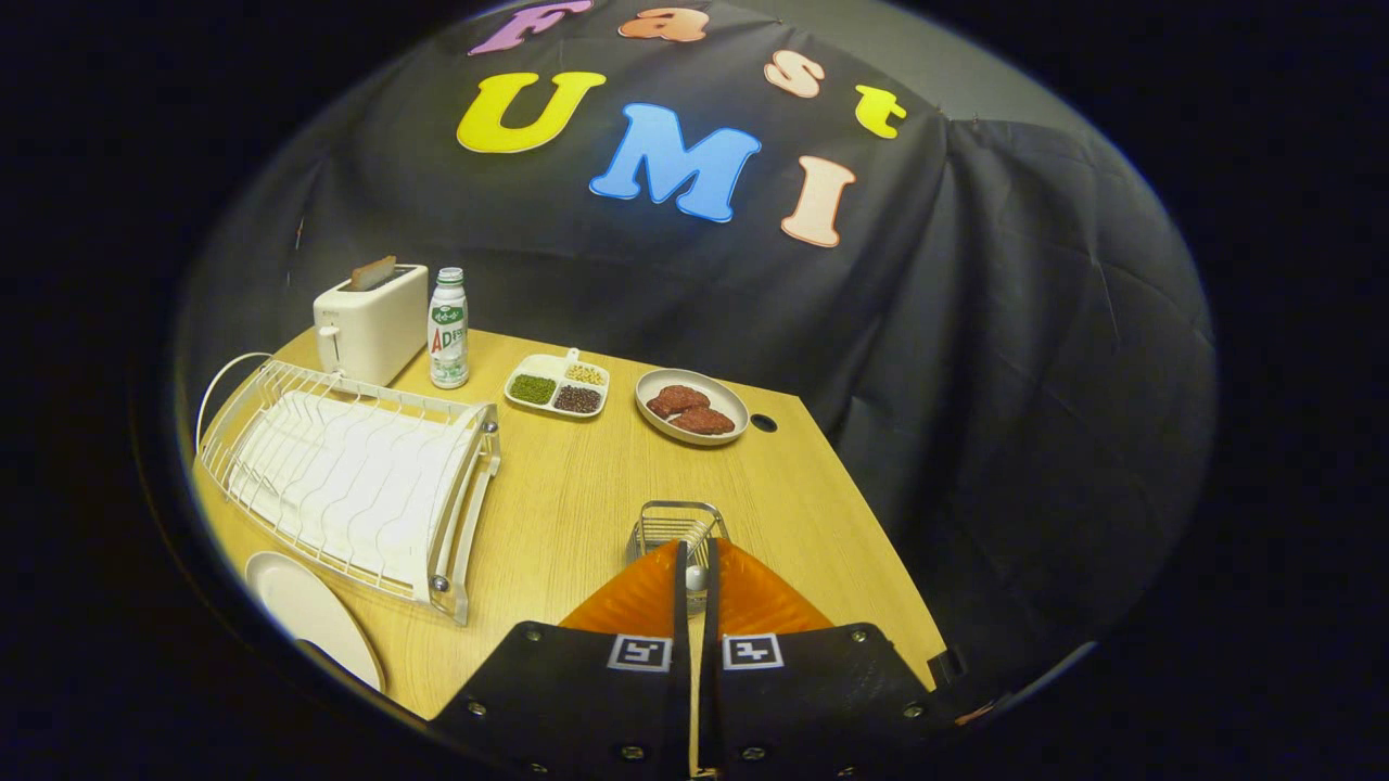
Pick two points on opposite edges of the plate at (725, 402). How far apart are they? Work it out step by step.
Actual size ≈ 20.7 cm
Edge pixels: (636, 385), (744, 429)
Size in the image = √((744 - 636)² + (429 - 385)²) = 117 px
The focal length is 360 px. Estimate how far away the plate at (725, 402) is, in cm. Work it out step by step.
Depth = focal length × actual size / size in the image = 360 × 20.7 / 117 = 63.7 cm
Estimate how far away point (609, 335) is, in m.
0.83
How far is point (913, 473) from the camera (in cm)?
84.1
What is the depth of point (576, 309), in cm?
77.0
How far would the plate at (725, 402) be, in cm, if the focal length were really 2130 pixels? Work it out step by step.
Depth = focal length × actual size / size in the image = 2130 × 20.7 / 117 = 376.8 cm
